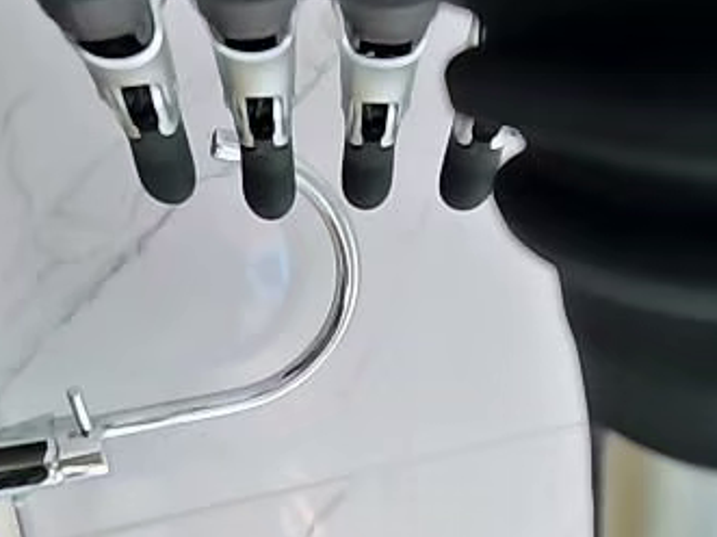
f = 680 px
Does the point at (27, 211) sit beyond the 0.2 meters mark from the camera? yes
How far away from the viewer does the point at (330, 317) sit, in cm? 54.8 centimeters from the camera.
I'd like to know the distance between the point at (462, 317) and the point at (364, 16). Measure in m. It's about 0.570 meters.
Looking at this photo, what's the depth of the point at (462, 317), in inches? The point at (462, 317) sits about 26.3 inches away.
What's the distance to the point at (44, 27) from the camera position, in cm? Depth: 54.3 centimeters.
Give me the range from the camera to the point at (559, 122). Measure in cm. The point at (559, 122) sits about 5.5 centimeters away.
